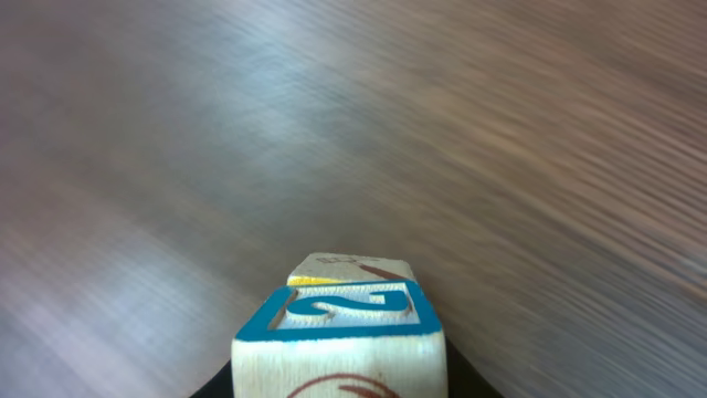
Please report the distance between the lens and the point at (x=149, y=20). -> The camera is 0.147 m from the point at (x=149, y=20).
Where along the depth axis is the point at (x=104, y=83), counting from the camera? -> Maybe 0.148 m.
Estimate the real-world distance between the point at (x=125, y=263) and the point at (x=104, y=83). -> Straight line: 0.075 m.
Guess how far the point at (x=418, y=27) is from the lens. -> The camera is 0.129 m from the point at (x=418, y=27).
